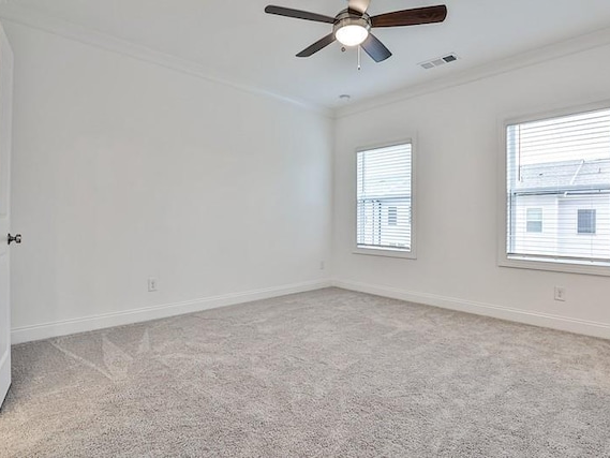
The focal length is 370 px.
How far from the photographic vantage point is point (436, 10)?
7.54 feet

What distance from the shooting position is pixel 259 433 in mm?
1738

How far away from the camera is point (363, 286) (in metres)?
5.08

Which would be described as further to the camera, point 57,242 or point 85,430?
point 57,242

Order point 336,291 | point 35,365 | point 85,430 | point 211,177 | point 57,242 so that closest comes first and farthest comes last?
point 85,430, point 35,365, point 57,242, point 211,177, point 336,291

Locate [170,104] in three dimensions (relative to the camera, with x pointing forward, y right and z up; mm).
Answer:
(3785, -1365, 1267)

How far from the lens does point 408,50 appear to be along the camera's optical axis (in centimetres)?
357

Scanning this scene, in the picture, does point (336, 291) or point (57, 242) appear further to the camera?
point (336, 291)

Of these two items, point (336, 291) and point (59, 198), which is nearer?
point (59, 198)

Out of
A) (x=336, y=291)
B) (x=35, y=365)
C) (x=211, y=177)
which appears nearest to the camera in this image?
(x=35, y=365)

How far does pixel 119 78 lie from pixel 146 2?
0.88 metres

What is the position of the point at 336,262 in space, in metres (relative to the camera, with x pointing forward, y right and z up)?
(5.51, 0.46, -0.49)

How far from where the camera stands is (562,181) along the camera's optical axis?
3.45 metres

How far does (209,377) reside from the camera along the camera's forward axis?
2358 mm

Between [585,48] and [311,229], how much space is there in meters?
3.48

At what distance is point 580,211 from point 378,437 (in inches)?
115

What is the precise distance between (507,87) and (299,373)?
344 cm

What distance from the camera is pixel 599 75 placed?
3.22 m

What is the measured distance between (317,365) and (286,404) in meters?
0.59

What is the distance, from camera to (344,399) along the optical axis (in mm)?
2072

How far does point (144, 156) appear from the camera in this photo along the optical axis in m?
3.62

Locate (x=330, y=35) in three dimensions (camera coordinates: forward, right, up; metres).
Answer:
(2.69, 0.19, 1.40)

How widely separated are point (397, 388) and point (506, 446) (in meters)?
0.66
